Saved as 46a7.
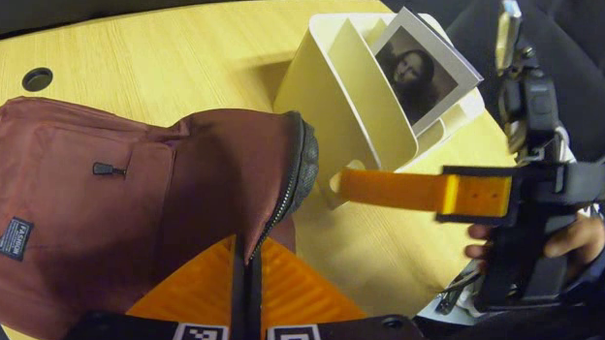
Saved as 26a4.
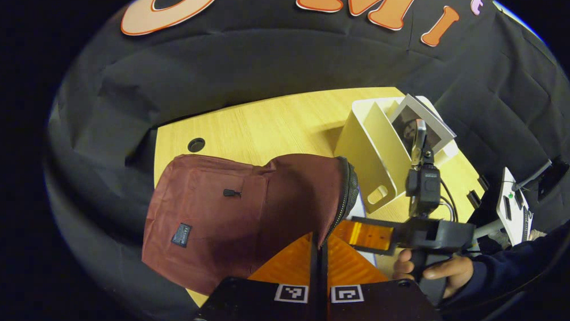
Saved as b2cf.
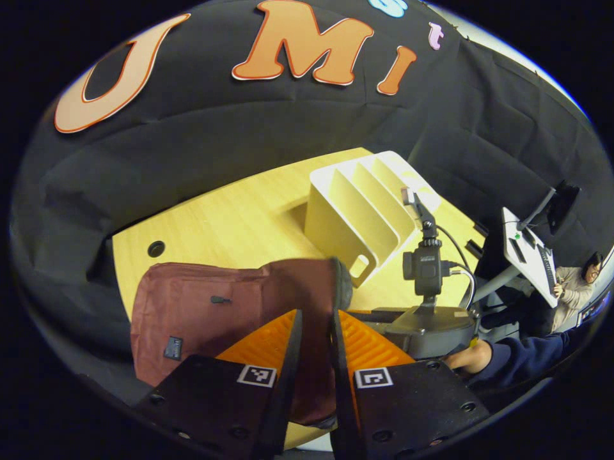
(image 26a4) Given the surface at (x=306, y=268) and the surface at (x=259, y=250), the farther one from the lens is the surface at (x=259, y=250).
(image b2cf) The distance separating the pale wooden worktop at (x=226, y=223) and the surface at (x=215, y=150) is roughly 22.8 cm.
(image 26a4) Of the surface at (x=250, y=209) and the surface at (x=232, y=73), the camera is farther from the surface at (x=232, y=73).
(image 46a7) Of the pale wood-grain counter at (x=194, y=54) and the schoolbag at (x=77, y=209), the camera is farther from the pale wood-grain counter.
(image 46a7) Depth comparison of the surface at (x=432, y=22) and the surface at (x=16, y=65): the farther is the surface at (x=432, y=22).
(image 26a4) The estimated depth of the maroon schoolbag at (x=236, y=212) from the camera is 31.8 cm.
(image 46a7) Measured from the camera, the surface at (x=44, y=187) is 24.6 cm away.
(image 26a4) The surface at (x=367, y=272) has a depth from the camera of 7.5 cm.
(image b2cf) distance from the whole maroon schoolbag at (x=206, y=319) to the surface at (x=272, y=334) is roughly 27.5 cm
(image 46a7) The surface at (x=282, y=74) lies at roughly 55.6 cm from the camera.
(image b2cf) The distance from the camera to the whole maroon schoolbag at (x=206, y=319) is 29.5 cm.
